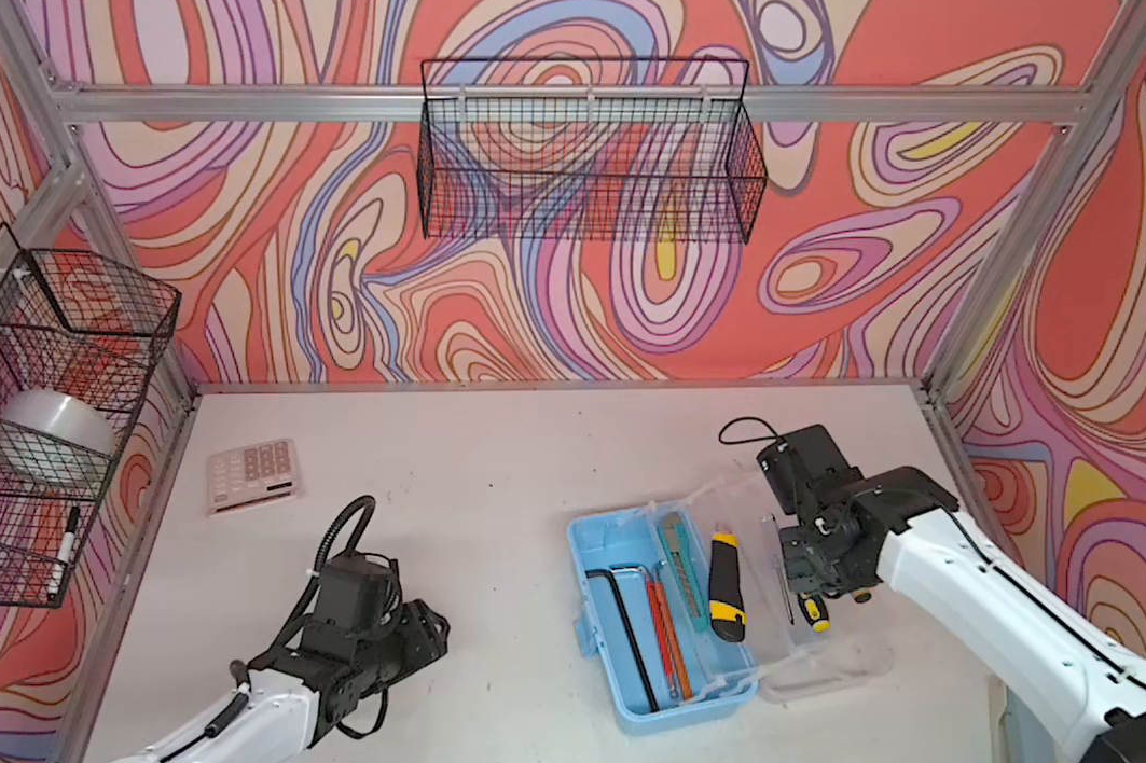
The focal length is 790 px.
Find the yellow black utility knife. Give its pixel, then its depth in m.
(728, 621), 0.886 m
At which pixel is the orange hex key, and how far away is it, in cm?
(679, 662), 93.6 cm
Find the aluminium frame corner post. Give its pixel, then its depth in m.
(1017, 265), 1.089 m
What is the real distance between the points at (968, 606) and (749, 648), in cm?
38.0
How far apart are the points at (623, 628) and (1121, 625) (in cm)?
55.9
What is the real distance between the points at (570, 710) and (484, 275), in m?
0.61
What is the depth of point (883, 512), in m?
0.58
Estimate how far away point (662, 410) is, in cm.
123.0
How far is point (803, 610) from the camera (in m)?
0.85
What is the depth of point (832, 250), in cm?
110.8
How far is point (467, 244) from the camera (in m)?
1.10
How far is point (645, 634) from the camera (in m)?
0.97
